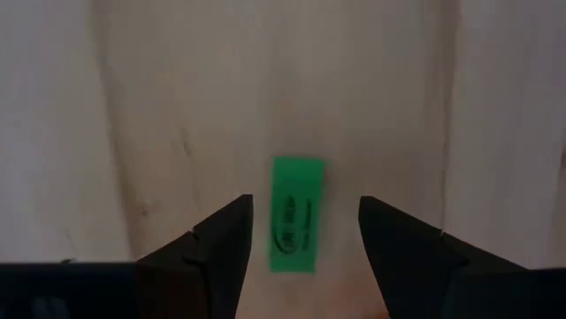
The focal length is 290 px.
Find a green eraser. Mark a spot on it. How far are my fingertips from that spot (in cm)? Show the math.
Where the fingertips would meet: at (311, 212), depth ≈ 11.0 cm
Green eraser: at (296, 225), depth ≈ 12.4 cm
Forward = object depth − fingertip depth = 12.4 − 11.0 = 1.4 cm
Right of the fingertips ≈ -0.5 cm
Down from the fingertips ≈ 0.8 cm
Distance = √(forward² + right² + down²) = √(1.4² + (-0.5)² + 0.8²) = 1.7 cm
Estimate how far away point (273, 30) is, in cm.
11.4
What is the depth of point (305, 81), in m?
0.12
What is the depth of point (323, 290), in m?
0.14
